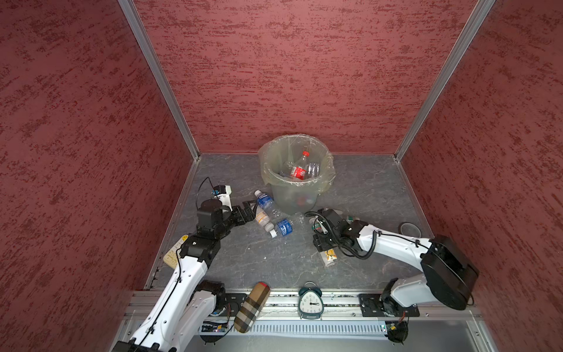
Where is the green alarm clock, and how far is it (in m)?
(310, 303), 0.728 m
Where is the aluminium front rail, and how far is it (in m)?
(277, 304), 0.772 m
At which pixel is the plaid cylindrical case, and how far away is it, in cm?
(248, 311), 71.3 cm
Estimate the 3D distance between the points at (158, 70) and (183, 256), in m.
0.773
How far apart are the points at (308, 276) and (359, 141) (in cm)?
76.4
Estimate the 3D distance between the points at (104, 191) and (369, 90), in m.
1.076
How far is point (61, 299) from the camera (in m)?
0.531
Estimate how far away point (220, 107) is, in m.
1.036
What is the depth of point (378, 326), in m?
0.724
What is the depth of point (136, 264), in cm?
79.9
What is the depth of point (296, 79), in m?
0.914
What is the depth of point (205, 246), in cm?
55.0
